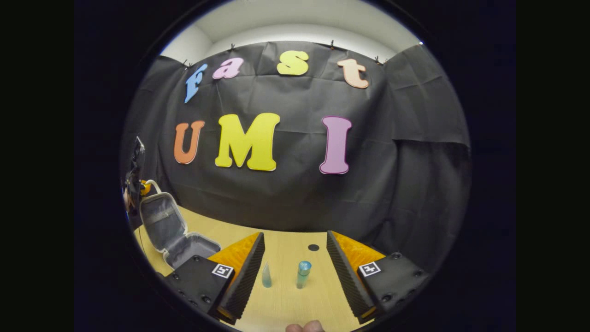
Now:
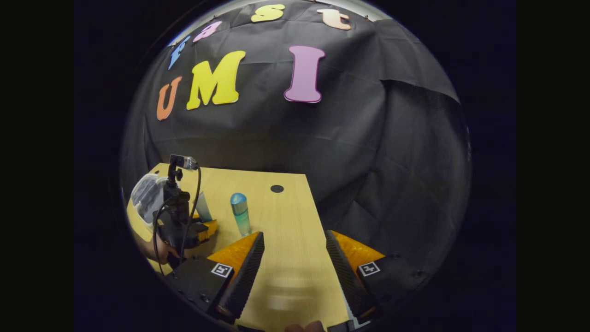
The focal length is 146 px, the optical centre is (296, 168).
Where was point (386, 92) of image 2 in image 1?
[397, 150]
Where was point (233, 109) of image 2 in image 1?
[271, 177]
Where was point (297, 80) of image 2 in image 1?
[330, 154]
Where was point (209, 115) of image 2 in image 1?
[244, 178]
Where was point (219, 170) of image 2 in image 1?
[254, 230]
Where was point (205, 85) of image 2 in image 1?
[237, 144]
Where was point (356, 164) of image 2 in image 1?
[374, 218]
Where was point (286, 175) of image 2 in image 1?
[319, 235]
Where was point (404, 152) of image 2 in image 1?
[414, 203]
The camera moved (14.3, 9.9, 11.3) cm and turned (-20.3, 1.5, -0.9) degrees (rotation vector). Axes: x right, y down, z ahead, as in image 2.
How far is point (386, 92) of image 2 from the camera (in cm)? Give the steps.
Same point in image 1: (397, 150)
Lens distortion: too large to triangulate
Estimated depth: about 61.2 cm
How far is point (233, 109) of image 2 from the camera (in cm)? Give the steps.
Same point in image 1: (271, 177)
Lens distortion: too large to triangulate
Estimated depth: about 56.5 cm
